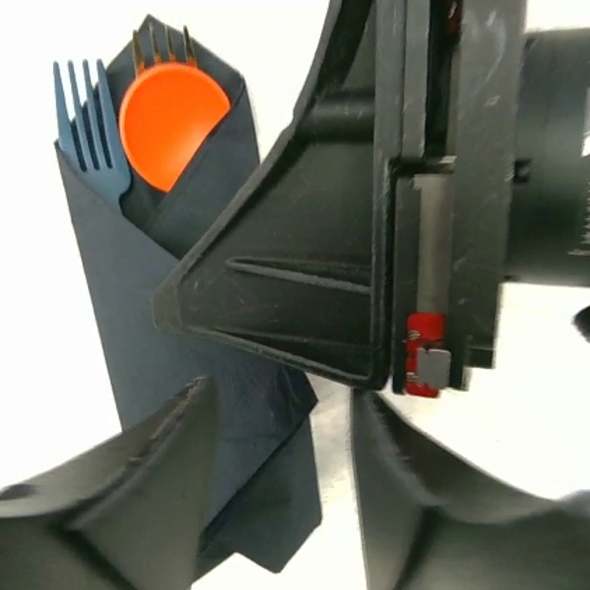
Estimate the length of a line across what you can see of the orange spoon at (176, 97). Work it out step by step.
Real size ≈ 5.8 cm
Edge pixels: (161, 189), (187, 36)
Apparent size = √((187 − 161)² + (189 − 36)²) = 155 px
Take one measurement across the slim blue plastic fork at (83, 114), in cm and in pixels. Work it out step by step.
Real size ≈ 5.4 cm
Edge pixels: (70, 62), (104, 199)
Apparent size = √((104 − 70)² + (199 − 62)²) = 141 px
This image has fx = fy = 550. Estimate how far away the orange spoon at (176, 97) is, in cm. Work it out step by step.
Depth = focal length × real size / apparent size = 550 × 5.8 / 155 = 20.6 cm
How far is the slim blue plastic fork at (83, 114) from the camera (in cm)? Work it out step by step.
Depth = focal length × real size / apparent size = 550 × 5.4 / 141 = 21.1 cm
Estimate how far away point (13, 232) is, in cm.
20.8
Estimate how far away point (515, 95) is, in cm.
9.1
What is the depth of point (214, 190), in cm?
20.8
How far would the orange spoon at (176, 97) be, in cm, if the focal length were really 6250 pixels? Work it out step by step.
Depth = focal length × real size / apparent size = 6250 × 5.8 / 155 = 233.9 cm
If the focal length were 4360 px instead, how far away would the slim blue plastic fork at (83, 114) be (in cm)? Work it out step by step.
Depth = focal length × real size / apparent size = 4360 × 5.4 / 141 = 167.0 cm
